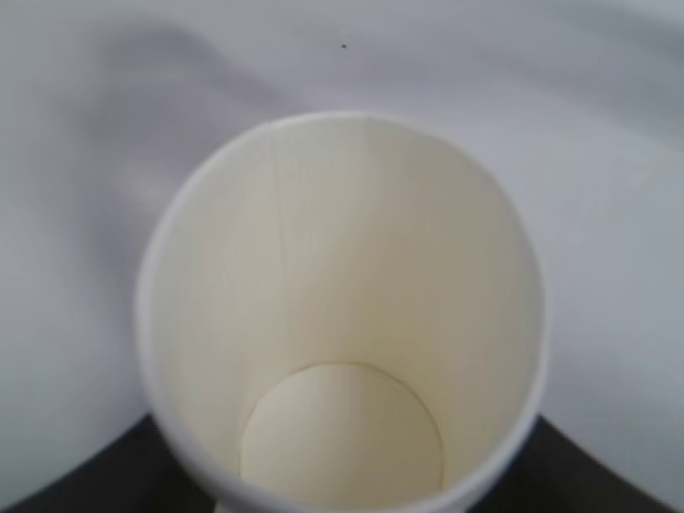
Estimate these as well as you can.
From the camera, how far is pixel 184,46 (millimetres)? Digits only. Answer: 332
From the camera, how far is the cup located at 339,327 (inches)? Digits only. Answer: 6.2
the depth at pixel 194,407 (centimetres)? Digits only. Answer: 9.6
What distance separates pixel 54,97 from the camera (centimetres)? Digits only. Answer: 29.2
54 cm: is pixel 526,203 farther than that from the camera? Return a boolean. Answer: false
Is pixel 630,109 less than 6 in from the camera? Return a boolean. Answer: false
